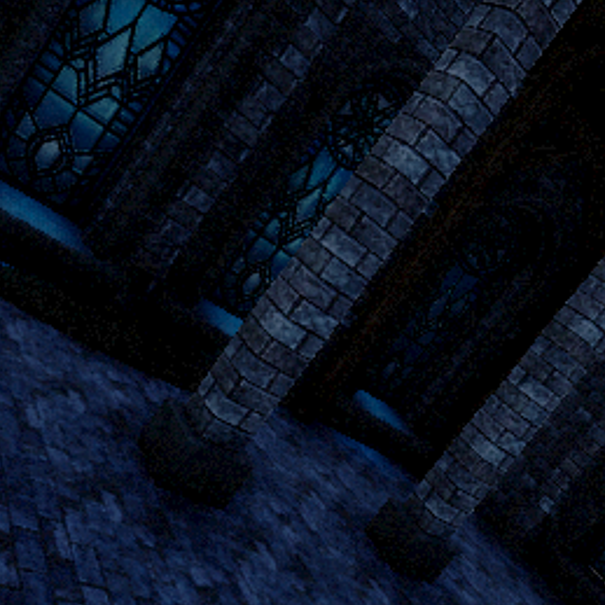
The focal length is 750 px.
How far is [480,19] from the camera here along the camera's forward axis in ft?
19.6

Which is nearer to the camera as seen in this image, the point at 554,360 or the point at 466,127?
the point at 466,127

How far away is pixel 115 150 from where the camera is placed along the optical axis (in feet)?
30.1

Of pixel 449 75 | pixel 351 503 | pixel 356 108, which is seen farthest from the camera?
pixel 356 108

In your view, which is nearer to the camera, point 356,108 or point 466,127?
point 466,127

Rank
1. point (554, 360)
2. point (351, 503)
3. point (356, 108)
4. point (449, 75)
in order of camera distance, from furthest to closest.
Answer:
point (356, 108), point (351, 503), point (554, 360), point (449, 75)

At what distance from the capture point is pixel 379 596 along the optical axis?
6.89 metres

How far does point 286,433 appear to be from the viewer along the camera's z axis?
983 cm

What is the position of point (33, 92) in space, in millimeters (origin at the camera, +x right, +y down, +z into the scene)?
(-2815, -2172, 8614)

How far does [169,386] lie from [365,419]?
383 cm

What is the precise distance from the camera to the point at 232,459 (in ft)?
20.5

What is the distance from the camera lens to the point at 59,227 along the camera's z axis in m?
8.85

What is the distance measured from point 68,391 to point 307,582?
105 inches

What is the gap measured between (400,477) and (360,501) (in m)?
2.62

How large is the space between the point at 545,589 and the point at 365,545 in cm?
504

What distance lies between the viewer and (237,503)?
22.3 ft

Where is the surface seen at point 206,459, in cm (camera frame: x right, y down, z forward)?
(-77, 132, 614)

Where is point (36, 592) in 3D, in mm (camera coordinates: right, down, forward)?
(-1440, 1599, 4059)

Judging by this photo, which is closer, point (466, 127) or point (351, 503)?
point (466, 127)

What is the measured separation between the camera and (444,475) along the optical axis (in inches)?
312

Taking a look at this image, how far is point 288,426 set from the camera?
10.2 metres

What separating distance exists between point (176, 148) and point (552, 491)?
8.20 meters
